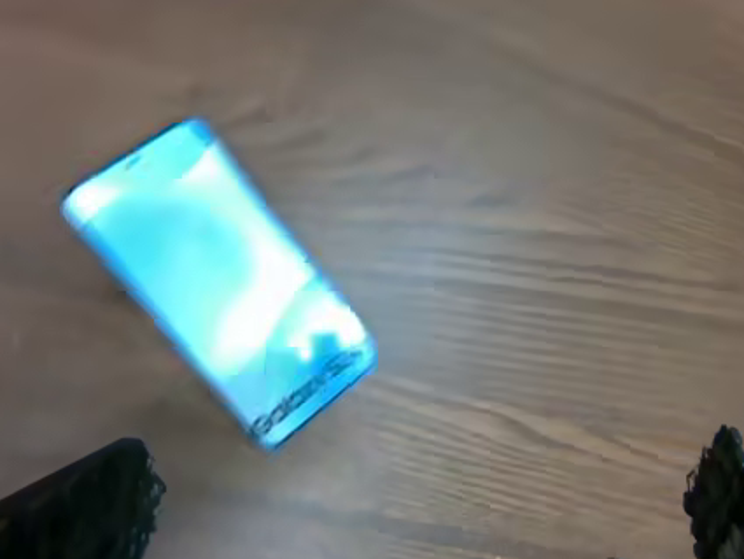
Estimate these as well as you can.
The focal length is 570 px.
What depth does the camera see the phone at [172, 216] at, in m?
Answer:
0.274 m
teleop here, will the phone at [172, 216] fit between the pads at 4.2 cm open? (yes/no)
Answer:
no
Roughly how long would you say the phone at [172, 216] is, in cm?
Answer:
15.6 cm
